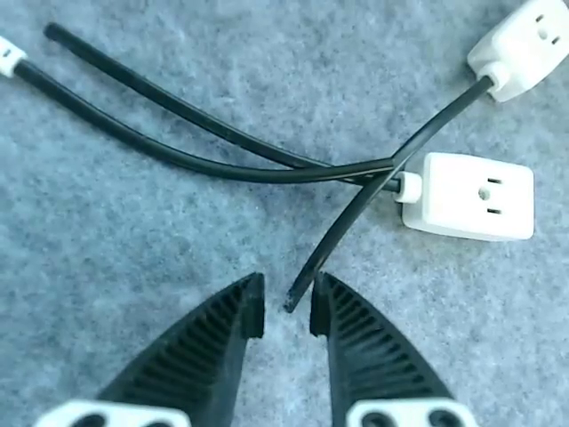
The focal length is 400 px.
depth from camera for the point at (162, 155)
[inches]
Close to 5.0 inches.

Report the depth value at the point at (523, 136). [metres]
Around 0.180 metres.

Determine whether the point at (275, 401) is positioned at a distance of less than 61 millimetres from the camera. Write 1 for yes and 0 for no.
0

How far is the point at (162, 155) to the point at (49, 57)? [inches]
About 1.7 inches.

